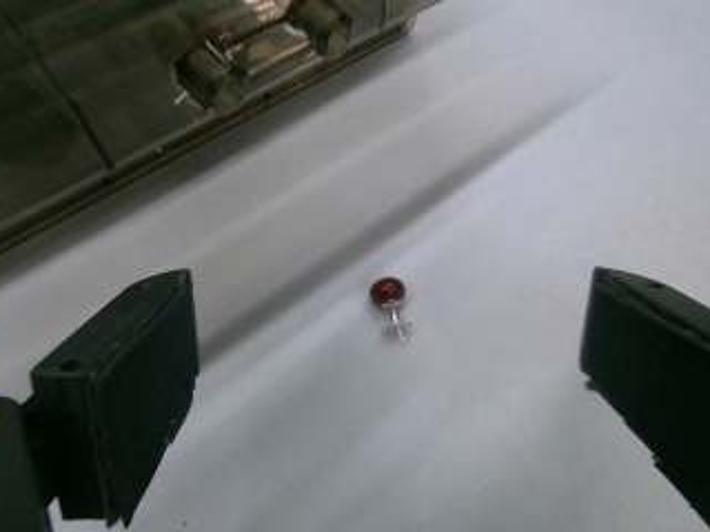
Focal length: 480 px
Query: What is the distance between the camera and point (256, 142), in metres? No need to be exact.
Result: Looks like 0.19 metres.
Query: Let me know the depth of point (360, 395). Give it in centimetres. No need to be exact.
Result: Depth: 14 centimetres.
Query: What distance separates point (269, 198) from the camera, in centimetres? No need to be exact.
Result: About 18 centimetres.
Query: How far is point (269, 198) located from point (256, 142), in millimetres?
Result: My estimate is 29 millimetres.
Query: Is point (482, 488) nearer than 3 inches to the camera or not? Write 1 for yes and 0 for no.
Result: 0
